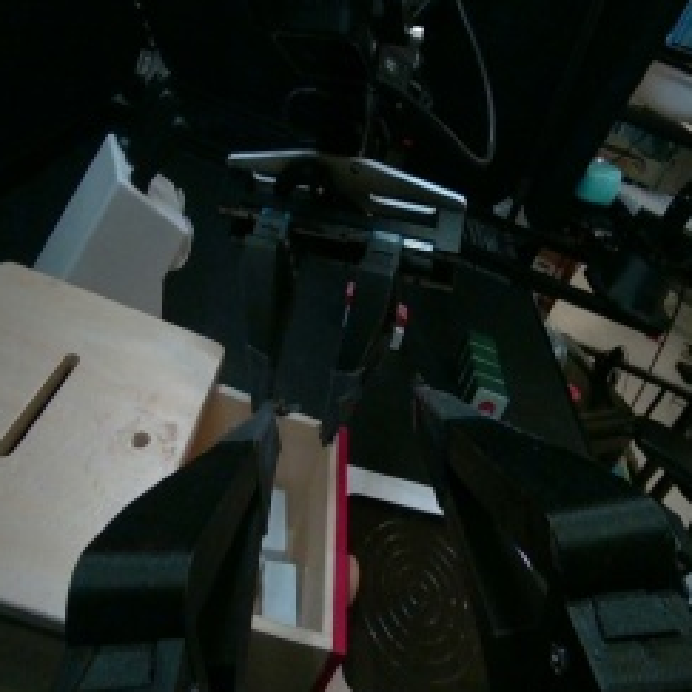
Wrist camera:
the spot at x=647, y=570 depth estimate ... 7.4 cm.
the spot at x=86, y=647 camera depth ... 6.8 cm.
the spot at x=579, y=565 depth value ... 7.3 cm.
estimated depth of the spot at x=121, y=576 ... 6.9 cm.
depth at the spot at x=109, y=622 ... 6.8 cm.
